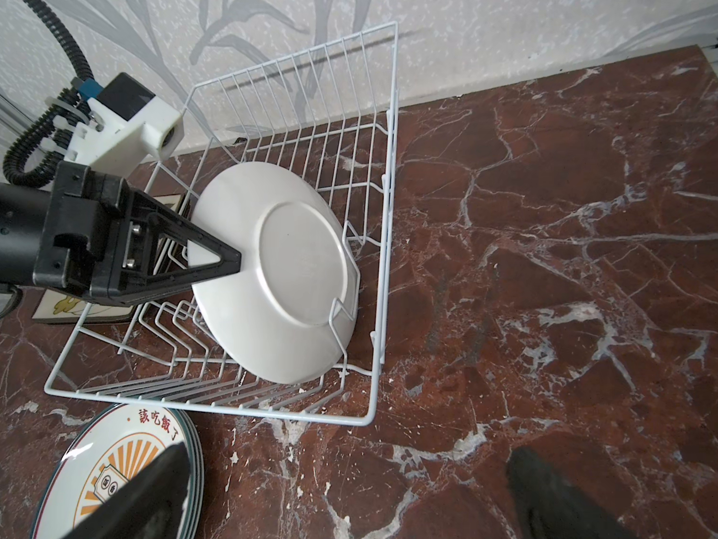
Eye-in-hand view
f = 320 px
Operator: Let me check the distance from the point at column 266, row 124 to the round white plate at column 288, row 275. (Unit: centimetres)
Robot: The distance is about 44.8 cm.
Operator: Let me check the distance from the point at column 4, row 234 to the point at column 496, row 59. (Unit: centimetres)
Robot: The distance is about 58.6 cm.
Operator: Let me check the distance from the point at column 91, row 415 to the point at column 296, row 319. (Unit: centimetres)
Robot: The distance is about 36.5 cm.
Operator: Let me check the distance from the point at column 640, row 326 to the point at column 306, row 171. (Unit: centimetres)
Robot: The distance is about 44.3 cm.
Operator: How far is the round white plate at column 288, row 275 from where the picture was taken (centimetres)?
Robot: It's roughly 27.9 cm from the lens.
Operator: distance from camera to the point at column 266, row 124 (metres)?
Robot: Roughly 0.621 m from the viewpoint.
